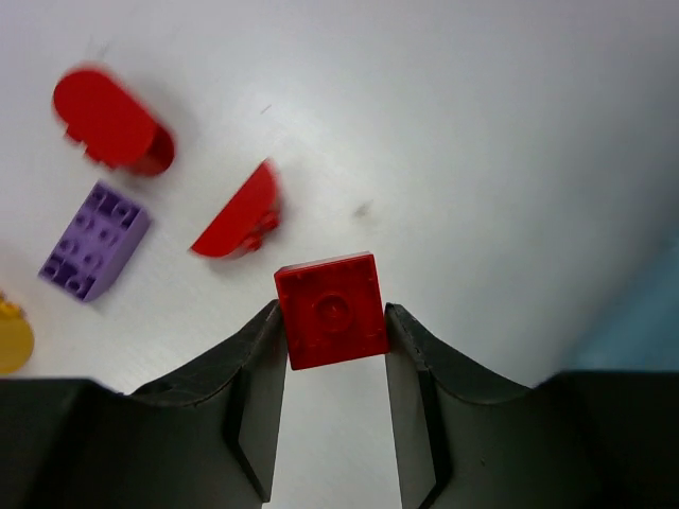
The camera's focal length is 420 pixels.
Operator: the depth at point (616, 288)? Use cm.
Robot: 25 centimetres, roughly.
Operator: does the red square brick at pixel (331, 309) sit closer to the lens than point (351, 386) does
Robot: yes
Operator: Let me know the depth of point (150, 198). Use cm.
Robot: 25 centimetres, roughly.
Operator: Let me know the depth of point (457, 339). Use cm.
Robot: 25 centimetres.
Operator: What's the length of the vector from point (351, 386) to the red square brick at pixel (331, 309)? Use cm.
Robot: ~12 centimetres
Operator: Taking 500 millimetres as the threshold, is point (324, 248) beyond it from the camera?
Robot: no
